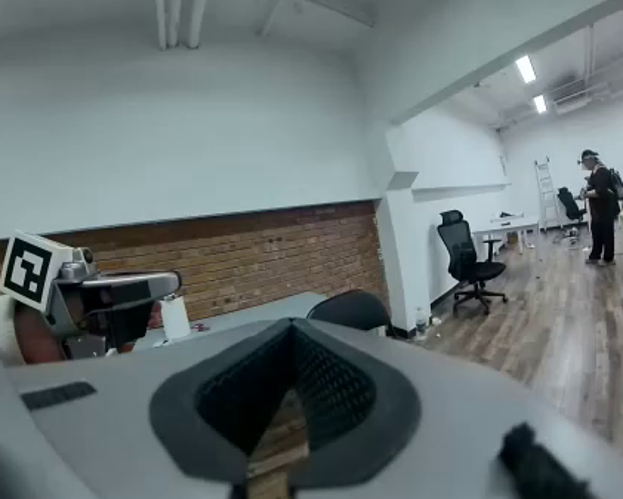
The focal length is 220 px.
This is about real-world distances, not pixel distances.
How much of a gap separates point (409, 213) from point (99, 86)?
2.83 meters

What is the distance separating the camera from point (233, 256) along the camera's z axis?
150.5 centimetres

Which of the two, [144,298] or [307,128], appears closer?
[144,298]

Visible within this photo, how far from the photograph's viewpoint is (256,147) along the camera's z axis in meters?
1.44

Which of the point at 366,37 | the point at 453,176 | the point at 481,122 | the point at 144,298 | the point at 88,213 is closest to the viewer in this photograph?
the point at 144,298

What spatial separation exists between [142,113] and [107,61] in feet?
1.85

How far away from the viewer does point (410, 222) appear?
2197 mm

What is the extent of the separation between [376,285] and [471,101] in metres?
4.26

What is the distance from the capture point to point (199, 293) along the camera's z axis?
1389mm

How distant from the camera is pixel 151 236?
1223 millimetres

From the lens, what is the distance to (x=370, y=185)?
2.01m

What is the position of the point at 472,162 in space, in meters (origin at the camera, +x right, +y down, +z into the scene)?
(3.022, -1.491, 3.473)

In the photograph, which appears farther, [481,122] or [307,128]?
[481,122]

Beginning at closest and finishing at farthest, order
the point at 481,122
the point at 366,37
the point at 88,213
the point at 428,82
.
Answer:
the point at 88,213
the point at 428,82
the point at 366,37
the point at 481,122

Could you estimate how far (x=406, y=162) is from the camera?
1972 millimetres

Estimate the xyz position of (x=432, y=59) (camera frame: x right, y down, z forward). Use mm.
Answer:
(1052, -1501, 1329)

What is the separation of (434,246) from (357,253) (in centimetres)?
132.5

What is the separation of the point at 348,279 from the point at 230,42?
2314mm

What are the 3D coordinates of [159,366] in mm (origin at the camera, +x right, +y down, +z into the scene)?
(-56, 46, 71)

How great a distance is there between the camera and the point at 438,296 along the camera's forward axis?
276.8cm

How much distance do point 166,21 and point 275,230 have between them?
1763 millimetres

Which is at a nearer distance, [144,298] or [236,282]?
[144,298]

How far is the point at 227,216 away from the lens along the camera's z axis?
1.48 metres
